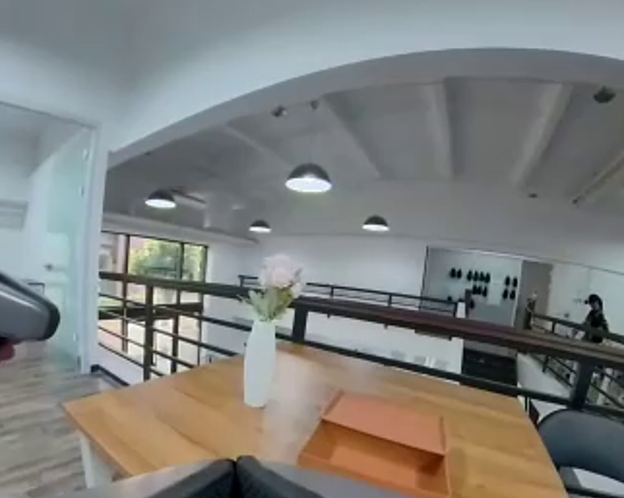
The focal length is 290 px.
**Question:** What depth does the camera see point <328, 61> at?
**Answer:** ~64.9 inches

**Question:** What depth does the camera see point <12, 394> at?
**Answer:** ~54.8 inches

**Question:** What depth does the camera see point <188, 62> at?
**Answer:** ~89.2 inches

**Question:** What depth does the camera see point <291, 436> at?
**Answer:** ~21.6 inches

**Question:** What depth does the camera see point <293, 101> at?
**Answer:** ~77.3 inches

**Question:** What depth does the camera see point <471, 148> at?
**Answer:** ~202.6 inches

